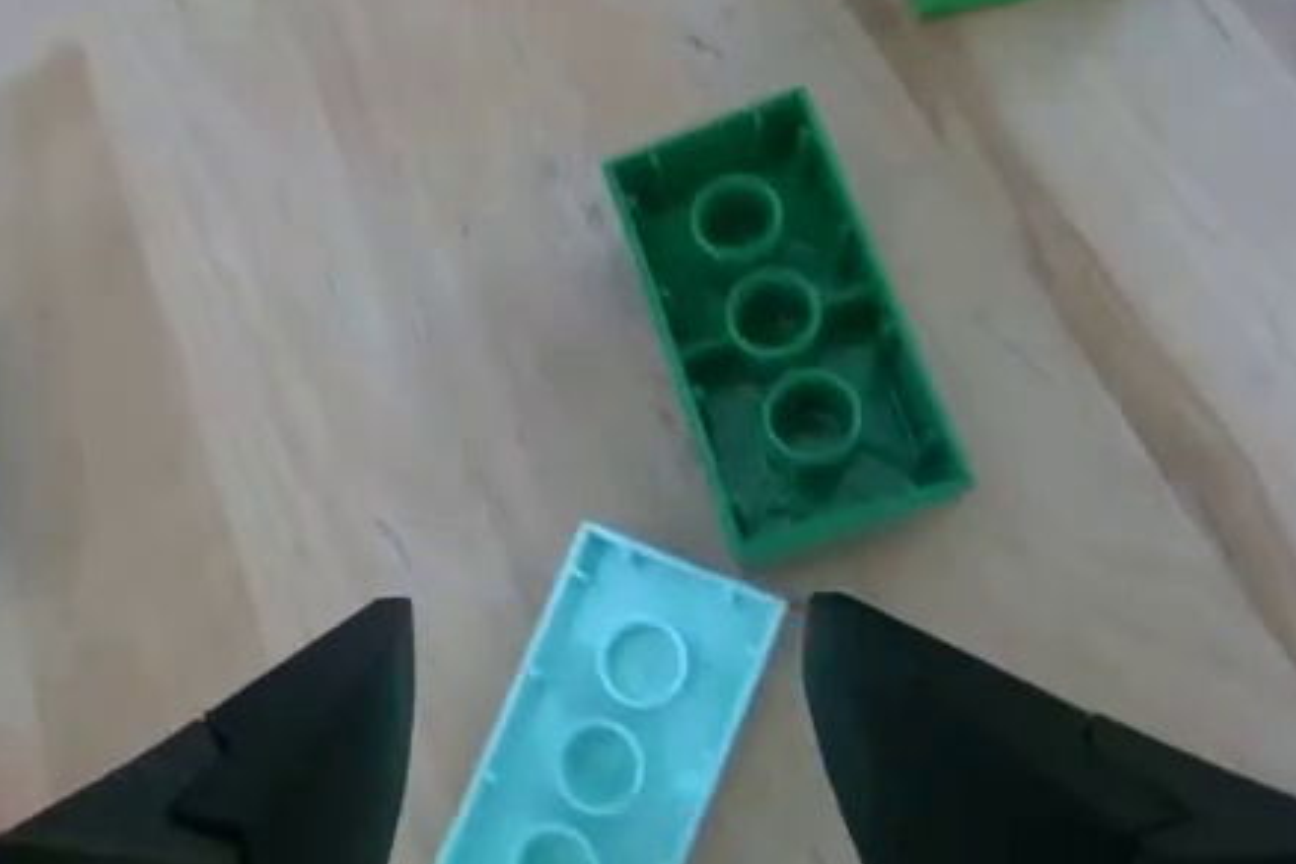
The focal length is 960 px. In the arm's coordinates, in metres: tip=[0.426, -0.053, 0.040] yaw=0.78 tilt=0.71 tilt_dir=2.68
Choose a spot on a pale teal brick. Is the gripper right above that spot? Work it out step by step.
Pale teal brick: pixel (602, 770)
Going straight down, the gripper lands at: (642, 654)
Offset right in the picture ~ -0.007 m
Offset up in the picture ~ -0.016 m
Picture right, in the arm's axes = (cos(yaw), sin(yaw)) = (cos(0.78), sin(0.78)) = (0.711, 0.703)
Picture up, in the arm's axes = (-sin(yaw), cos(yaw)) = (-0.703, 0.711)
Move = offset right * picture right + offset up * picture up = -0.007 * (0.711, 0.703) + (-0.016) * (-0.703, 0.711) = (0.006, -0.016) m
Goal = tip + move = (0.426, -0.053) + (0.006, -0.016) = (0.432, -0.069) m
Distance to move = sqrt(0.006**2 + (-0.016)**2) = 0.017 m
Lined up (within 0.02 m)? 0.017 < 0.02, so yes
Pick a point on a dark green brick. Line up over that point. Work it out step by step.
Dark green brick: pixel (788, 318)
Going straight down, the gripper lands at: (642, 654)
Offset right in the picture ~ 0.024 m
Offset up in the picture ~ 0.048 m
Picture right, in the arm's axes = (cos(yaw), sin(yaw)) = (cos(0.78), sin(0.78)) = (0.711, 0.703)
Picture up, in the arm's axes = (-sin(yaw), cos(yaw)) = (-0.703, 0.711)
Move = offset right * picture right + offset up * picture up = 0.024 * (0.711, 0.703) + 0.048 * (-0.703, 0.711) = (-0.017, 0.051) m
Goal = tip + move = (0.426, -0.053) + (-0.017, 0.051) = (0.409, -0.002) m
Distance to move = sqrt((-0.017)**2 + 0.051**2) = 0.054 m
Lined up already (within 0.02 m)? 0.054 >= 0.02, so no
